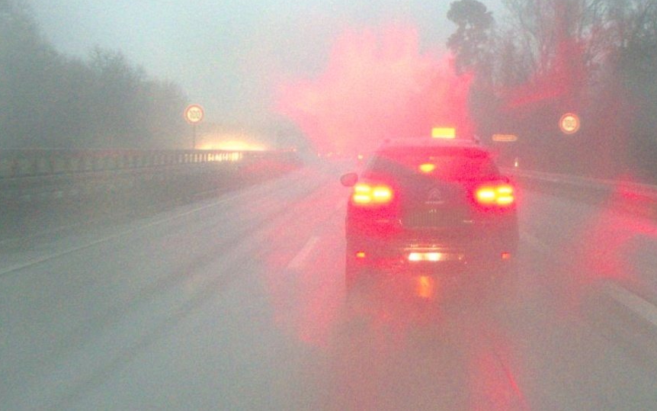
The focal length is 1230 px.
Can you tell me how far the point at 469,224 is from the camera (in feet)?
37.5

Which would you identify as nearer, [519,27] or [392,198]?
[392,198]

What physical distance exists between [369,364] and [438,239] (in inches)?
50.1

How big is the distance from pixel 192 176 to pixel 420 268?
122 feet

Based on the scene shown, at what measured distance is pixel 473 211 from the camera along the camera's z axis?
11.5 metres

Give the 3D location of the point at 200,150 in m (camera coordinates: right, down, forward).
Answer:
(-4.93, -2.01, 47.90)

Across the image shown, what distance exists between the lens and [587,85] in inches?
1855

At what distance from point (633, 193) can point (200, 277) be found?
17.0 meters

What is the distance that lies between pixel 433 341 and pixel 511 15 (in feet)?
123

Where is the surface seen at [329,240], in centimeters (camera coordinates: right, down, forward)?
(2, 31, 1156)

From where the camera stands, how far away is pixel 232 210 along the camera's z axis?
158ft

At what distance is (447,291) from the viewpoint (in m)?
11.4

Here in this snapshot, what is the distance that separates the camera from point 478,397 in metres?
11.4

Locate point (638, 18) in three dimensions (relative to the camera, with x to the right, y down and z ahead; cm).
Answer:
(1195, -686, 4657)

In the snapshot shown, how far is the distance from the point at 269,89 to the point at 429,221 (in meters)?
36.9

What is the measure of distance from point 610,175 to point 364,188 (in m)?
37.1

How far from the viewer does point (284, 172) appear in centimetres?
4801

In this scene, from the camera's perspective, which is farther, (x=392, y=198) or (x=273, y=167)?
(x=273, y=167)

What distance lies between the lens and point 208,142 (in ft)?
157

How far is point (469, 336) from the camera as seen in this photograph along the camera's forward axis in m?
11.5

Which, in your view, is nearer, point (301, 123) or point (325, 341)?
point (325, 341)
